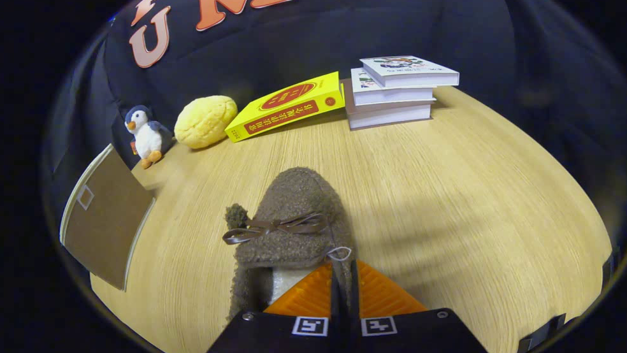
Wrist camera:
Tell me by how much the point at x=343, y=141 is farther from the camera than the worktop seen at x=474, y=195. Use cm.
17.0
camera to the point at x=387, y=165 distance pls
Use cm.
27.0
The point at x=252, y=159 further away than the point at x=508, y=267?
yes
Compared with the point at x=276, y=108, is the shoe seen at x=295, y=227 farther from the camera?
no
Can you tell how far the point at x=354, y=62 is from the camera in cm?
57.3
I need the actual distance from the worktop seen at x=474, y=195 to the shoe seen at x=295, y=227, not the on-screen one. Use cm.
19.3
